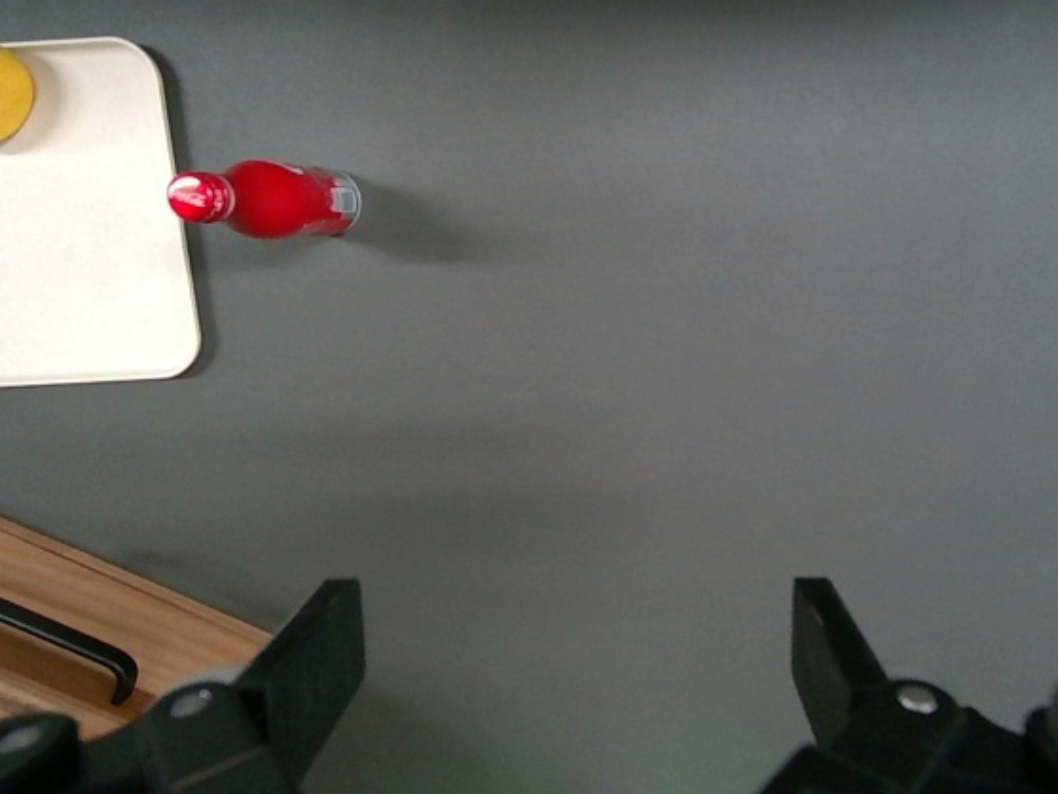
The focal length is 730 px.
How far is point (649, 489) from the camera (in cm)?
60.1
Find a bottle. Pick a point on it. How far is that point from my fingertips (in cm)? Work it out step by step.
Where the fingertips would meet: pixel (569, 591), depth: about 15.5 cm
Bottle: pixel (262, 198), depth: about 42.9 cm
Ahead = object depth - fingertip depth = 42.9 - 15.5 = 27.4 cm
Right of the fingertips: about -19.8 cm
Down from the fingertips: about -13.7 cm
Total distance = sqrt(ahead^2 + right^2 + down^2) = sqrt(27.4^2 + (-19.8)^2 + (-13.7)^2) = 36.5 cm
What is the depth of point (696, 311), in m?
0.58
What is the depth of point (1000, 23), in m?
0.55
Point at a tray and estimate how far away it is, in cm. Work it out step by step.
Location: (95, 262)
Edges: (100, 38), (100, 379)
Span in pixels = 379 - 38 = 341 px
Physical span: about 26.6 cm
Depth = focal length * physical span / span in pixels = 730 * 26.6 / 341 = 56.9 cm
